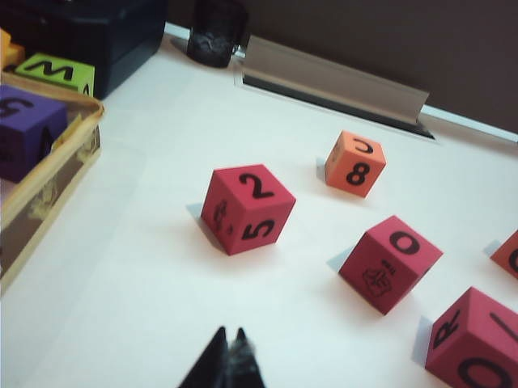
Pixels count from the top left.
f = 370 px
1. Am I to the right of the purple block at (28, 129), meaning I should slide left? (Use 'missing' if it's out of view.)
Yep
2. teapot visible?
Nope
